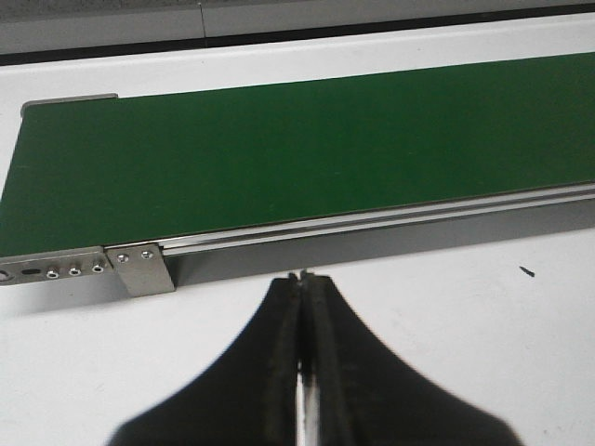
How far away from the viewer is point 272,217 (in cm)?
32.0

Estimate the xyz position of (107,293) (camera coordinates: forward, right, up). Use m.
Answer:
(0.357, -0.149, -0.071)

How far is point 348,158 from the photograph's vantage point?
355 mm

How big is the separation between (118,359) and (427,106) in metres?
0.314

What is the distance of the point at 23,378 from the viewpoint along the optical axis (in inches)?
12.50

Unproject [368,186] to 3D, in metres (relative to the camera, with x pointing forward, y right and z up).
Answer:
(0.338, 0.052, 0.012)

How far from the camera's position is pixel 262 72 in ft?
1.719

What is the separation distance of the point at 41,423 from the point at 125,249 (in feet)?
0.411

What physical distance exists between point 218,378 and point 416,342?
0.981ft

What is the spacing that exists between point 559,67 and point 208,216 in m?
0.345

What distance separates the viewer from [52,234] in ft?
1.011

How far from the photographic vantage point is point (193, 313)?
0.349 meters

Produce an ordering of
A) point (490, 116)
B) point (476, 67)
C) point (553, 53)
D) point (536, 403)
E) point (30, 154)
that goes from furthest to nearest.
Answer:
1. point (553, 53)
2. point (476, 67)
3. point (490, 116)
4. point (30, 154)
5. point (536, 403)

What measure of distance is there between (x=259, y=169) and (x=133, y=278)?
0.122 m

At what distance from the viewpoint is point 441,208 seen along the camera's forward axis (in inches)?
13.14

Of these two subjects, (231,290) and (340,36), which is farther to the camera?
(340,36)

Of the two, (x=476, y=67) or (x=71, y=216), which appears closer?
(x=71, y=216)

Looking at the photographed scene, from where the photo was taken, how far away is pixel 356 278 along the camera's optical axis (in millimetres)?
372

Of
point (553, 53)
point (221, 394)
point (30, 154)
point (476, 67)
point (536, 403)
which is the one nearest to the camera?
point (221, 394)

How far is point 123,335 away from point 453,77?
350 mm

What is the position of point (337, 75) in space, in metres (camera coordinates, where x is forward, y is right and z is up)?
(0.524, 0.046, 0.145)

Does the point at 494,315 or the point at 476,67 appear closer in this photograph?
the point at 494,315

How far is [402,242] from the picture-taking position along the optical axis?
0.395 metres
